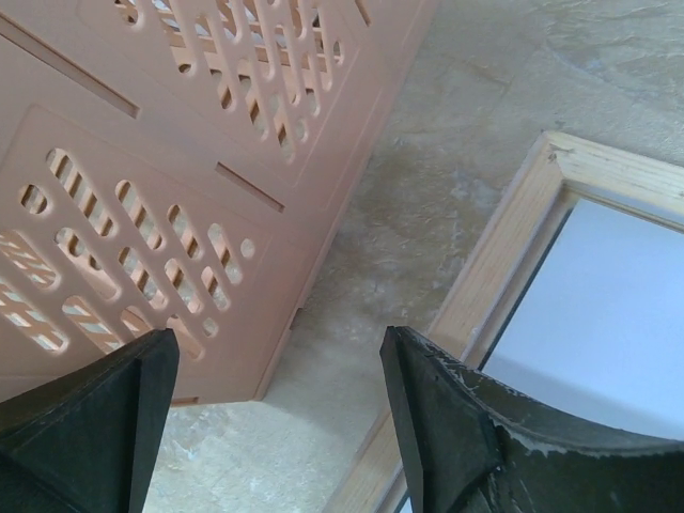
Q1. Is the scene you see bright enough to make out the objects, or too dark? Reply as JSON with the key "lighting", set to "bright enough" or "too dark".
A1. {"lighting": "bright enough"}

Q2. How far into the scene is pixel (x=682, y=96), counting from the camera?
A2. The depth is 17.7 cm.

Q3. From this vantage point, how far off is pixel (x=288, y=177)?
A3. The depth is 17.3 cm.

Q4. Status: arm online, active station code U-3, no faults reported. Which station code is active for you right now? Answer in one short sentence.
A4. The active station code is U-3.

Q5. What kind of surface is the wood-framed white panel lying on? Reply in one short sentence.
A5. It is lying on a grey, concrete-like surface.

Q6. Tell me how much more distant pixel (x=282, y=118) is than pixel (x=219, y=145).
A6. 2.1 cm more distance.

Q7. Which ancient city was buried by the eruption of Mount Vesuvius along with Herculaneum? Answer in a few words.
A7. Pompeii

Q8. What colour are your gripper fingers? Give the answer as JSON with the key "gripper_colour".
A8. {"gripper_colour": "black"}

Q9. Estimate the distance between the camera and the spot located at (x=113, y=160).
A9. Maybe 11.1 cm.

